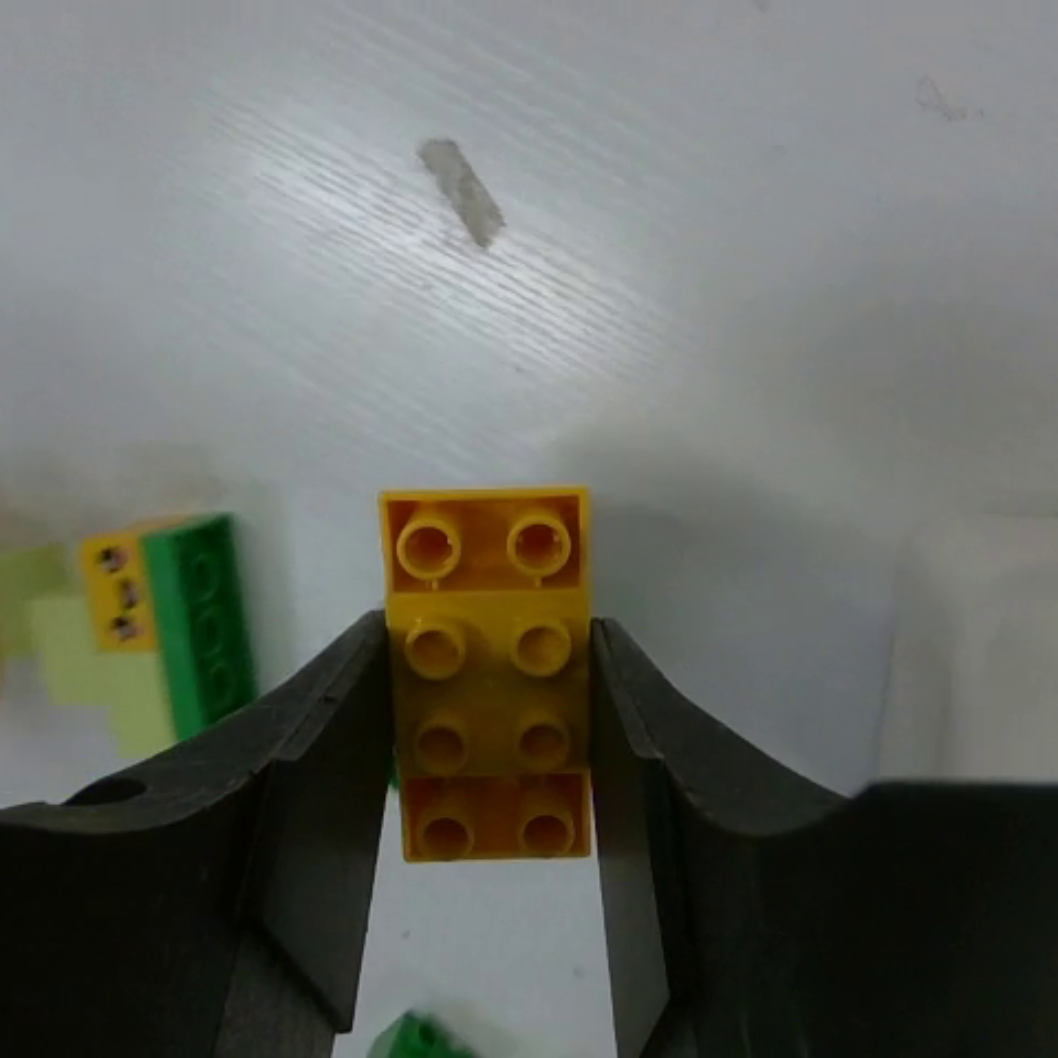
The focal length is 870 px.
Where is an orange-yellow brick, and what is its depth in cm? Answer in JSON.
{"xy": [486, 640], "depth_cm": 13.3}
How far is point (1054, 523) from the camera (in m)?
0.210
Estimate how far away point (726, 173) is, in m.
0.210
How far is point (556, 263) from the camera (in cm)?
22.2
